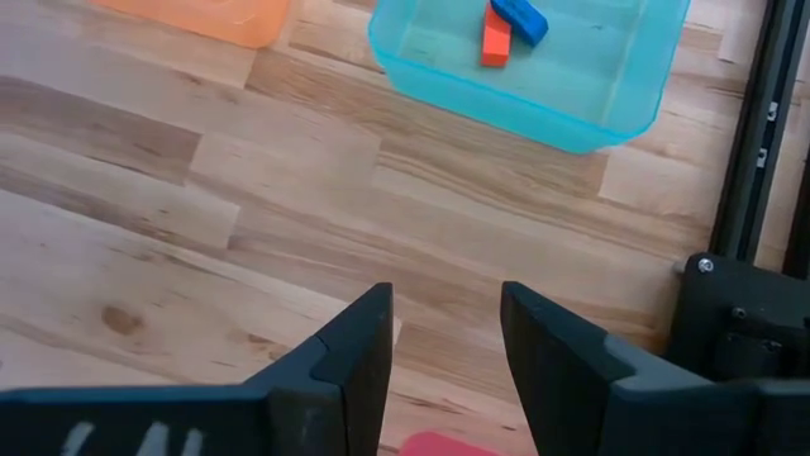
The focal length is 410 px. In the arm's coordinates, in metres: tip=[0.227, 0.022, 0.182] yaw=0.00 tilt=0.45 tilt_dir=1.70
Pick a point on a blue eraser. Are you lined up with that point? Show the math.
Blue eraser: pixel (519, 19)
Going straight down, the gripper lands at: (444, 278)
Offset right in the image ≈ 0.057 m
Offset up in the image ≈ 0.196 m
Image right, in the arm's axes = (cos(yaw), sin(yaw)) = (cos(0.00), sin(0.00)) = (1.000, 0.000)
Image up, in the arm's axes = (-sin(yaw), cos(yaw)) = (0.000, 1.000)
Move = offset right × image right + offset up × image up = 0.057 × (1.000, 0.000) + 0.196 × (0.000, 1.000) = (0.057, 0.196) m
Target = tip + move = (0.227, 0.022) + (0.057, 0.196) = (0.284, 0.218) m
Distance to move = √(0.057² + 0.196²) = 0.204 m
Lined up (within 0.02 m)? 0.204 ≥ 0.02, so no
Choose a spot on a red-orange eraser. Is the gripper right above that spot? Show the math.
Red-orange eraser: pixel (495, 41)
Going straight down, the gripper lands at: (444, 278)
Offset right in the image ≈ 0.040 m
Offset up in the image ≈ 0.182 m
Image right, in the arm's axes = (cos(yaw), sin(yaw)) = (cos(0.00), sin(0.00)) = (1.000, 0.000)
Image up, in the arm's axes = (-sin(yaw), cos(yaw)) = (0.000, 1.000)
Move = offset right × image right + offset up × image up = 0.040 × (1.000, 0.000) + 0.182 × (0.000, 1.000) = (0.040, 0.182) m
Target = tip + move = (0.227, 0.022) + (0.040, 0.182) = (0.267, 0.204) m
Distance to move = √(0.040² + 0.182²) = 0.186 m
Lined up (within 0.02 m)? 0.186 ≥ 0.02, so no
